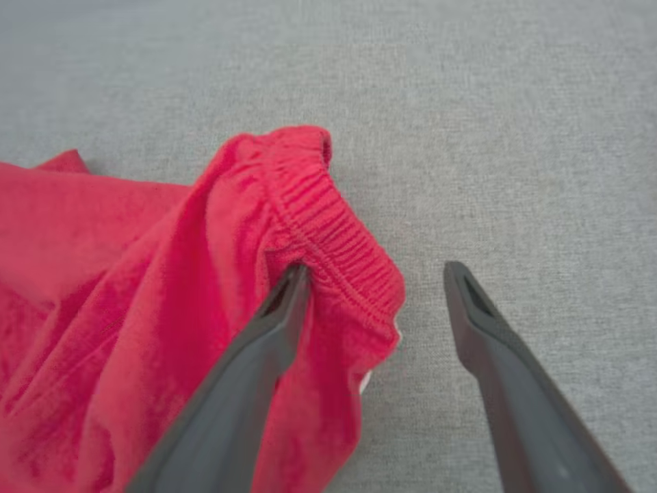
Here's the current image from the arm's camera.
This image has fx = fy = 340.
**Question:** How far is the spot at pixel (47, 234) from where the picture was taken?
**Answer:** 0.143m

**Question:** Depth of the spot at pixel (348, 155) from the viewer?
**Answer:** 0.182m

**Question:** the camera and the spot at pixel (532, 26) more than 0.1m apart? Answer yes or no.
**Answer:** Yes

